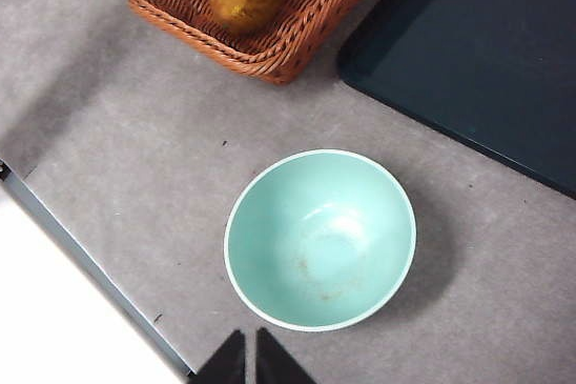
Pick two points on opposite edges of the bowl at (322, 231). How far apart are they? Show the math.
True span ≈ 12.1 cm
Edge pixels: (224, 240), (415, 240)
Span in pixels = 415 - 224 = 191 px
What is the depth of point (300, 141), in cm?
38.6
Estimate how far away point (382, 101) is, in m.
0.369
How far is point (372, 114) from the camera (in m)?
0.371
